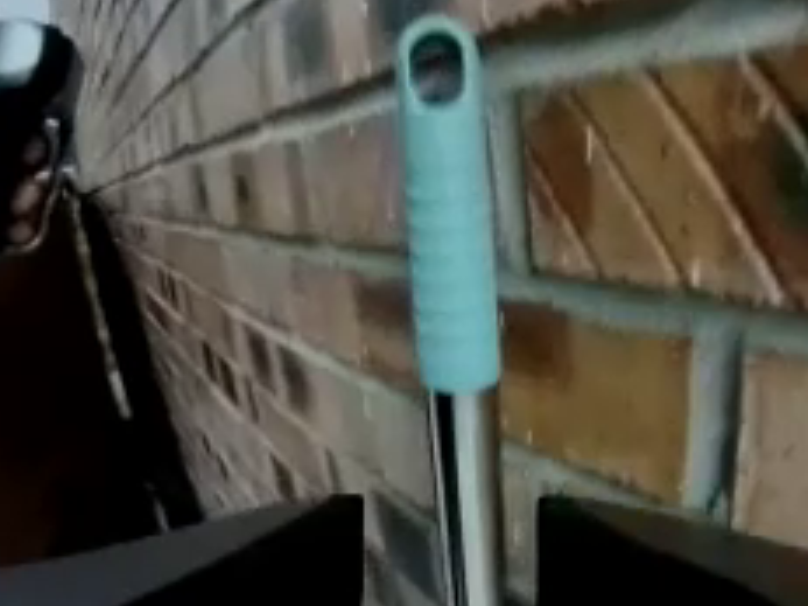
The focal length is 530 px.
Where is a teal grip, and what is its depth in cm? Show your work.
Location: (452, 271)
Opposite edges: (405, 207), (493, 200)
Size in the image = sqrt((493 - 405)^2 + (207 - 200)^2) = 88 px
Actual size ≈ 1.6 cm
Depth = focal length * actual size / size in the image = 530 * 1.6 / 88 = 9.6 cm
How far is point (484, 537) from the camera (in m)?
0.096
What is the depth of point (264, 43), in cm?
25.3
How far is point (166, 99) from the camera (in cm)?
45.0
